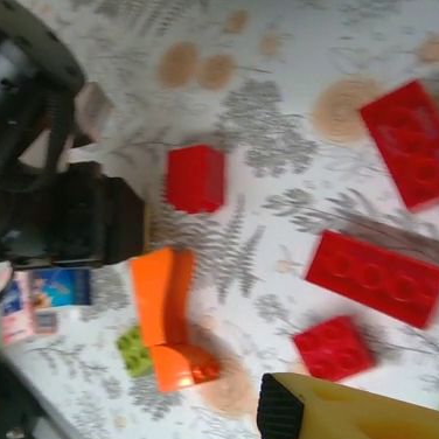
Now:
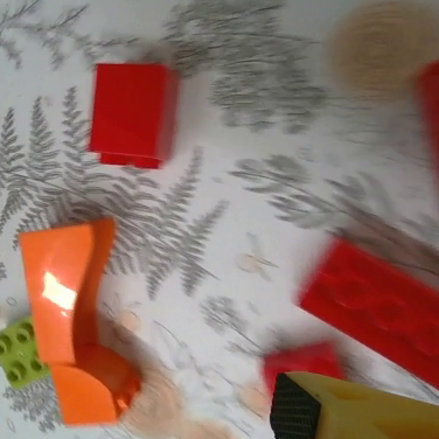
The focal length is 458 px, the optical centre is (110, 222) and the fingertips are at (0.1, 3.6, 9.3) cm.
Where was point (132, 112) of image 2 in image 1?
[189, 174]
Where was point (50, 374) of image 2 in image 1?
[153, 359]
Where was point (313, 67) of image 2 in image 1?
[305, 130]
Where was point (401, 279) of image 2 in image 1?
[375, 251]
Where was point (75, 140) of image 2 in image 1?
[167, 205]
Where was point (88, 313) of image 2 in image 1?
[178, 319]
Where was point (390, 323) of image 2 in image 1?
[374, 284]
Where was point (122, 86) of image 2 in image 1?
[183, 162]
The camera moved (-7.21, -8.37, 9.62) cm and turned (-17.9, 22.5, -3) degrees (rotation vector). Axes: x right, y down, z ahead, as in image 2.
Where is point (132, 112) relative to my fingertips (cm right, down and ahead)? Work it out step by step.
Same point in image 1: (189, 174)
Lens distortion: small
Corrected for the turn = (189, 174) rotated by (17.9, -22.5, 3) degrees = (11, 16)
Shift in x = 11 - 132 = -121 px
Pixels from centre = 11 - 110 = -99 px
Depth = (focal length * move right - pixels from centre * move ahead) / shift = (458 * (-7.21) - (-99) * 9.62) / (-121) = (-3302.18 - (-952.38)) / (-121) = -2349.8 / (-121) = 19.4 cm
Right of the camera = (x - centre x) * depth / focal length = (132 - 110) * 19.4 / 458 = 0.9 cm
Down from the camera = (y - centre y) * depth / focal length = (112 - 222) * 19.4 / 458 = -4.7 cm
Offset = (right, down, depth) - fingertips = (0.9, -4.7, 19.4) - (0.1, 3.6, 9.3) = (0.8, -8.3, 10.1) cm
Would closing now pinch that exact spot? no
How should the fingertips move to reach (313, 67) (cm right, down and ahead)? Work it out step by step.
Same point in image 1: (305, 130)
Lens distortion: small
Corrected for the turn = (305, 130) rotated by (17.9, -22.5, 3) degrees = (132, -13)
Shift in x = 132 - 313 = -181 px
Pixels from centre = 132 - 110 = 22 px
Depth = (focal length * move right - pixels from centre * move ahead) / shift = (458 * (-7.21) - 22 * 9.62) / (-181) = (-3302.18 - 211.64) / (-181) = -3513.82 / (-181) = 19.4 cm
Right of the camera ~ 8.7 cm
Down from the camera ~ -6.7 cm
Offset = (right, down, depth) - fingertips = (8.7, -6.7, 19.4) - (0.1, 3.6, 9.3) = (8.6, -10.3, 10.1) cm
Would closing now pinch that exact spot? no
